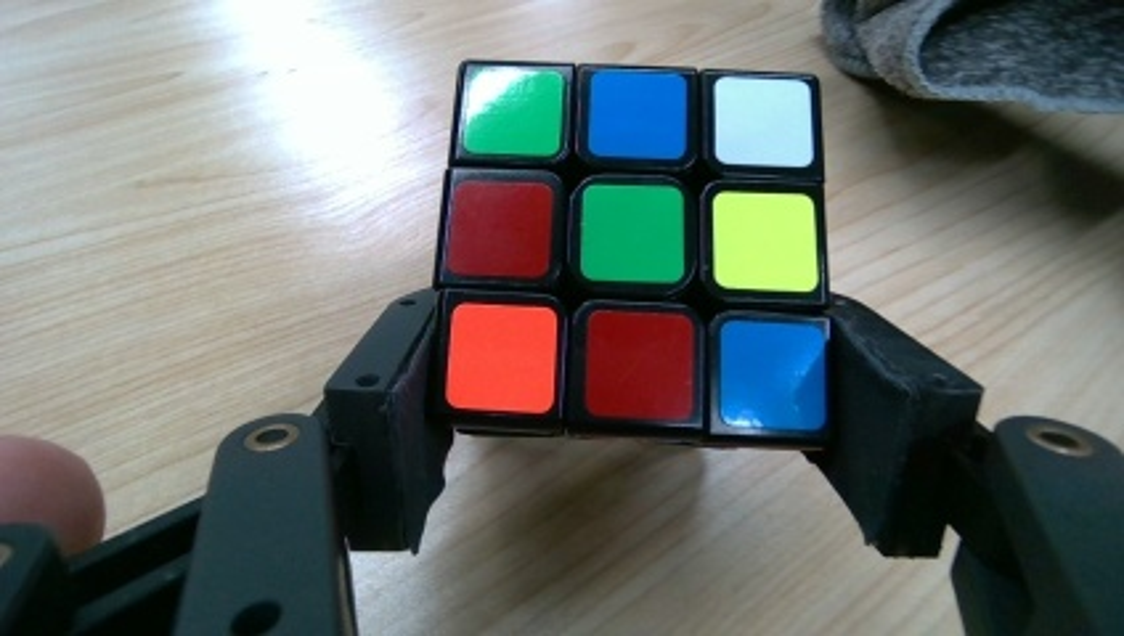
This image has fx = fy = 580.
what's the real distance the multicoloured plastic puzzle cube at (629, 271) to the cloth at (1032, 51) ~18.1 cm
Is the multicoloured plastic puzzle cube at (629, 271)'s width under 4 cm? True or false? False
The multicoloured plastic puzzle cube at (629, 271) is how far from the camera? ~8.7 cm
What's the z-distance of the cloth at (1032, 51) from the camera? ~17.8 cm
